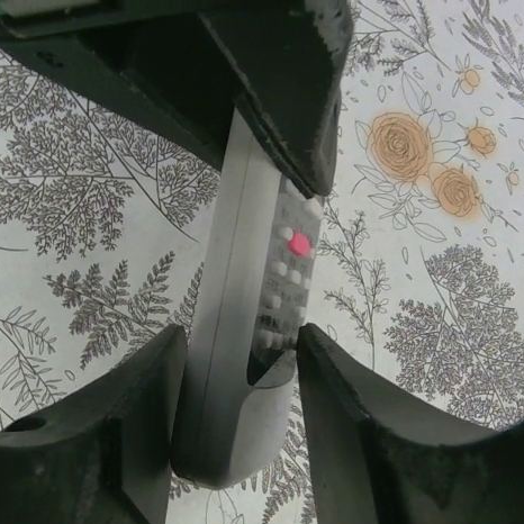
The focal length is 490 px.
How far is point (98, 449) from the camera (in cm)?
6.4
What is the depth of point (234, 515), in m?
0.207
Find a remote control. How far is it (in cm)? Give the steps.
Position in the image: (229, 430)
Edges: (218, 489), (277, 170)
Size in the image = √((277 - 218)² + (489 - 170)²) = 324 px
Physical size ≈ 7.9 cm
Depth = focal length × physical size / size in the image = 490 × 7.9 / 324 = 11.9 cm
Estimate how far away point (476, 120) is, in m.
0.279
